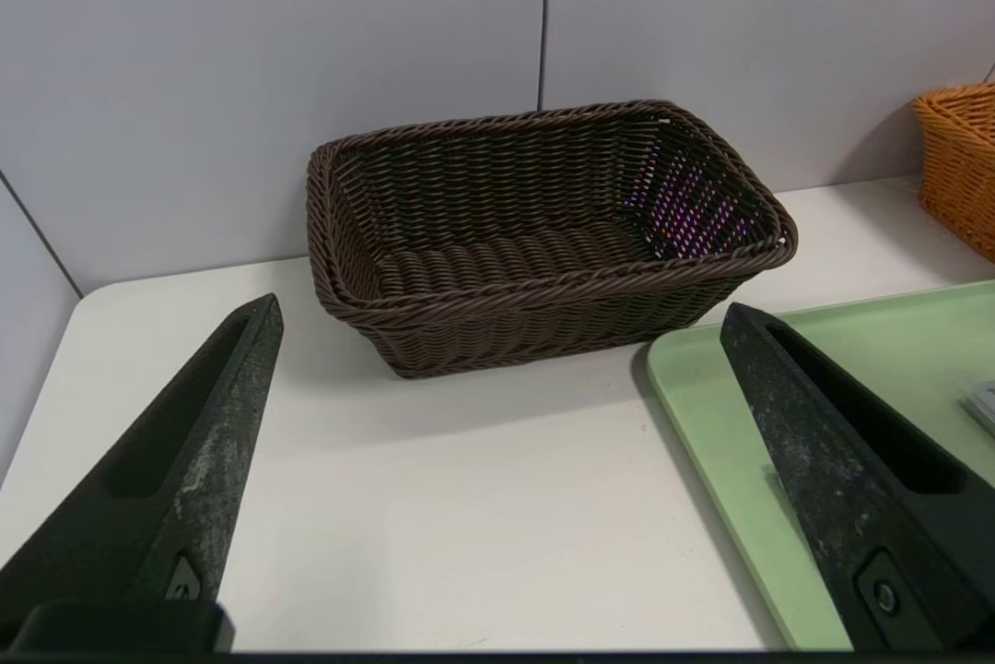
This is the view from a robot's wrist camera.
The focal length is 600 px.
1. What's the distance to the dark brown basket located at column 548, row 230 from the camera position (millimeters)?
515
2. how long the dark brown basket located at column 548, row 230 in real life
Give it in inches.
11.8
